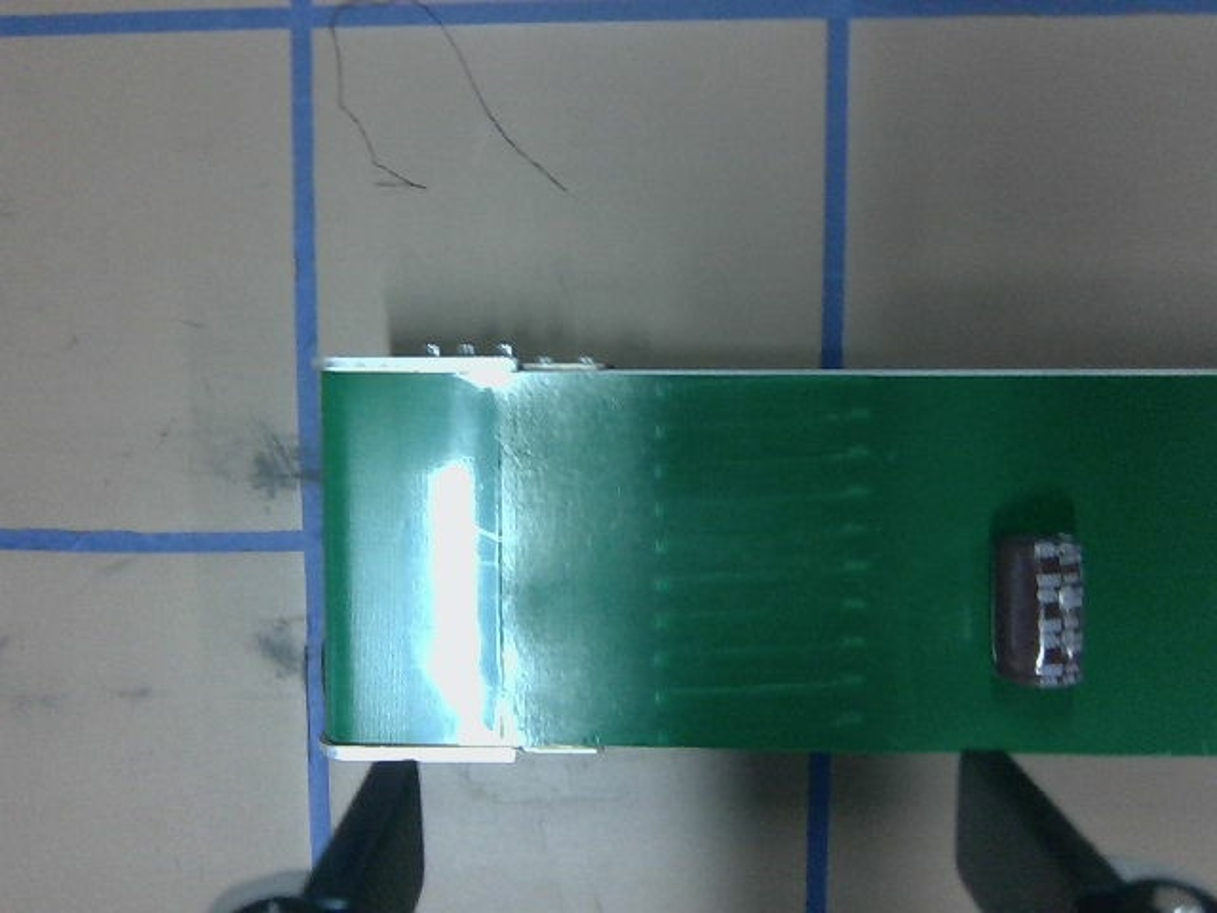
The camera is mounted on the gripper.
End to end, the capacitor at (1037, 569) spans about 5.7 centimeters.
